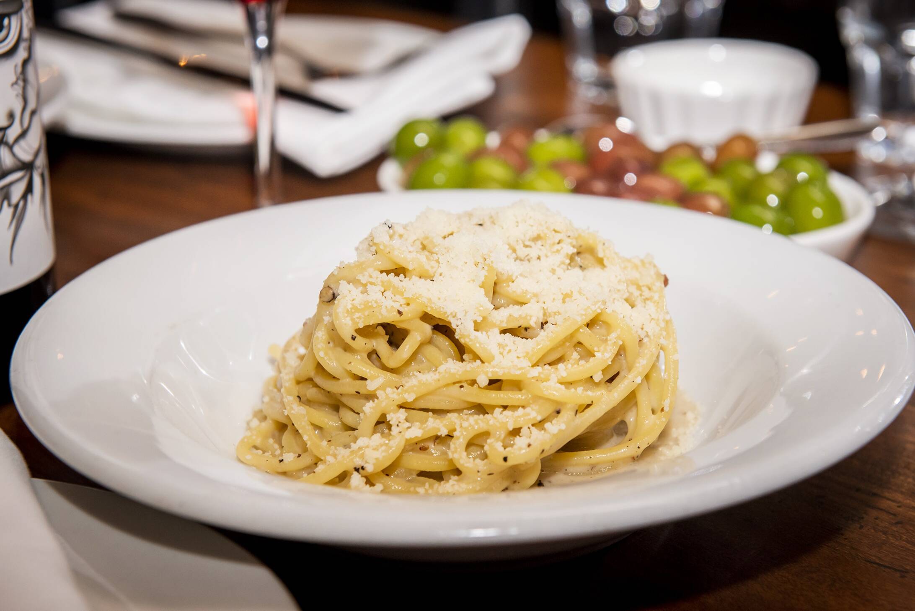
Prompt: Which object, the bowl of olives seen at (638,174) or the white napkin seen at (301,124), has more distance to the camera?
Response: Looking at the bowl of olives seen at (638,174) and the white napkin seen at (301,124), the one further back is the white napkin.

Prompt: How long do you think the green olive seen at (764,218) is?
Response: Along its longest axis, the green olive seen at (764,218) measures 0.023 m.

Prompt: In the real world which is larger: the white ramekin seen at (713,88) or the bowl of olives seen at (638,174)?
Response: By real-world size, the winner out of the white ramekin seen at (713,88) and the bowl of olives seen at (638,174) is the bowl of olives.

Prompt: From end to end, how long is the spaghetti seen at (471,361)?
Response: The length of the spaghetti seen at (471,361) is about 0.119 m.

